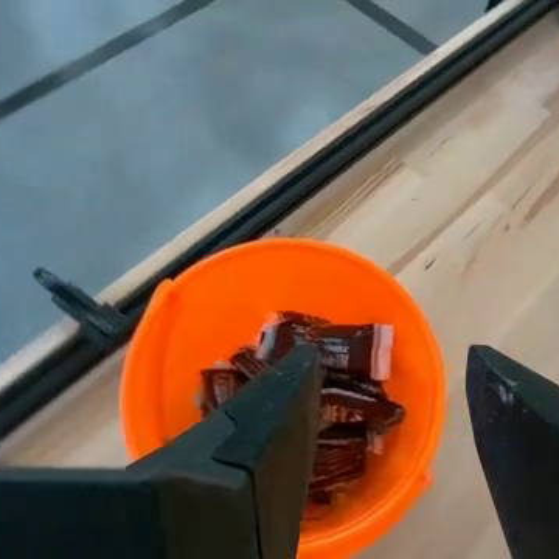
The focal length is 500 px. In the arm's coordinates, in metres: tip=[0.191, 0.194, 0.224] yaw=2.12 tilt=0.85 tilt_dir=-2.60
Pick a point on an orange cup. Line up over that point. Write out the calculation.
Orange cup: pixel (275, 274)
Spot straight below the gripper: (368, 484)
Gap right in the image: about -0.052 m
Gap up in the image: about 0.101 m
Image right, in the arm's axes = (cos(yaw), sin(yaw)) = (cos(2.12), sin(2.12)) = (-0.522, 0.853)
Image up, in the arm's axes = (-sin(yaw), cos(yaw)) = (-0.853, -0.522)
Move = gap right * image right + gap up * image up = -0.052 * (-0.522, 0.853) + 0.101 * (-0.853, -0.522) = (-0.059, -0.097) m
New position = tip + move = (0.191, 0.194) + (-0.059, -0.097) = (0.132, 0.097) m
Length of the move = sqrt((-0.059)^2 + (-0.097)^2) = 0.114 m
Lined up to begin with (within 0.02 m)? 0.114 >= 0.02, so no
